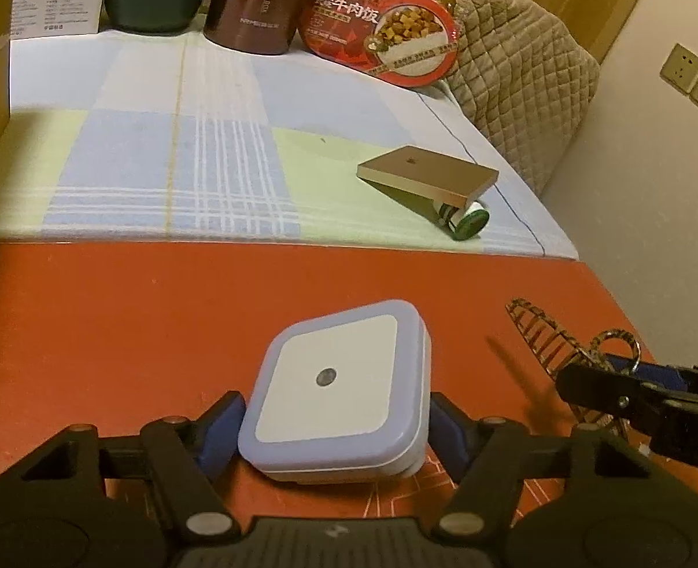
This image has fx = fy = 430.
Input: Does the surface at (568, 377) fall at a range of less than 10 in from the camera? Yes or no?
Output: Yes.
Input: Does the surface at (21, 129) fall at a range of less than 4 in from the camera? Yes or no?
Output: No.
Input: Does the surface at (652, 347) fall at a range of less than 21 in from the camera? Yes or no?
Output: No.
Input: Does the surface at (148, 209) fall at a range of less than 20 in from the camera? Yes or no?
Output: Yes.
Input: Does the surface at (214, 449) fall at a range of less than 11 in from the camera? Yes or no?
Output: Yes.
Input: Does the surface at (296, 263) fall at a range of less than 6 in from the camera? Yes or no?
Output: No.
